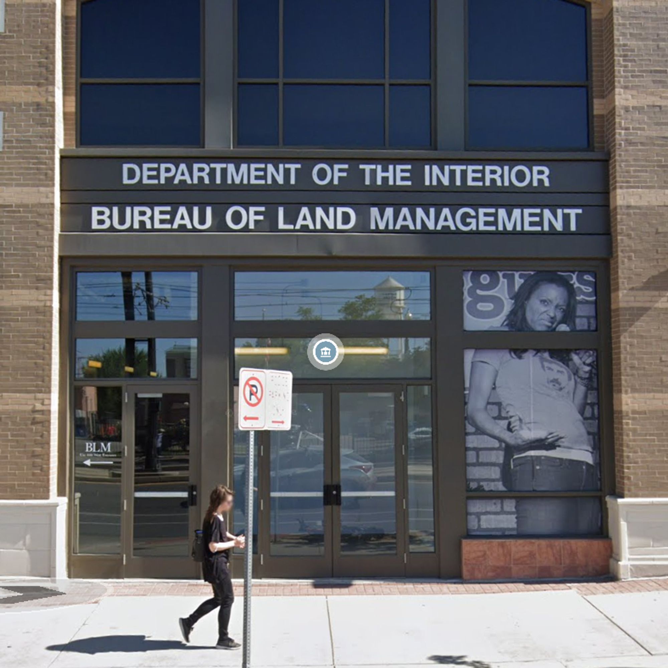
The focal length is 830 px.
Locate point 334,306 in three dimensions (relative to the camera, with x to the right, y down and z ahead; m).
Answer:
(0.00, -0.33, 10.21)

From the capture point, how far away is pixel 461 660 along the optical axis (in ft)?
23.6

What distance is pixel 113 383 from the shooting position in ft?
33.1

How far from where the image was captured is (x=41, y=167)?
32.7 feet

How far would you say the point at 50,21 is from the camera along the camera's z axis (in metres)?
10.1

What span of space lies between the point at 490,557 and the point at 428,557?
74 cm

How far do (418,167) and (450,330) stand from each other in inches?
80.2

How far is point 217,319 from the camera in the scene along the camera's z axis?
10.0 metres

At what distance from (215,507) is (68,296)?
397cm

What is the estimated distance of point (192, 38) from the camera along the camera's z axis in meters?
10.4

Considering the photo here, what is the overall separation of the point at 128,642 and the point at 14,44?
23.2 feet

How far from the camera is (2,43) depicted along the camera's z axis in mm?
10062

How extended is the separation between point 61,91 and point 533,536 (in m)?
7.95

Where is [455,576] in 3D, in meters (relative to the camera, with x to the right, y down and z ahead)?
(1.46, 2.92, 9.98)

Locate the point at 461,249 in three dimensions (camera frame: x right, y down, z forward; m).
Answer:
(1.55, -1.03, 10.15)

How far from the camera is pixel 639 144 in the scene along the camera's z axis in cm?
1020

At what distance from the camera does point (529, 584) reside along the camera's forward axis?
976cm

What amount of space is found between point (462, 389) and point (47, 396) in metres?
4.93
